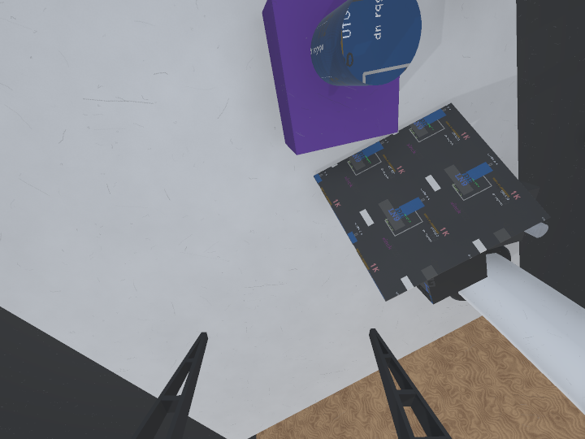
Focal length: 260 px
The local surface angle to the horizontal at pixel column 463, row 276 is 0°.
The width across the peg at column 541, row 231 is 15 mm.
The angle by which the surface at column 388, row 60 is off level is 0°.
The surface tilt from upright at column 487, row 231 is 43°.
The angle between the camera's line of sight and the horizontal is 60°.
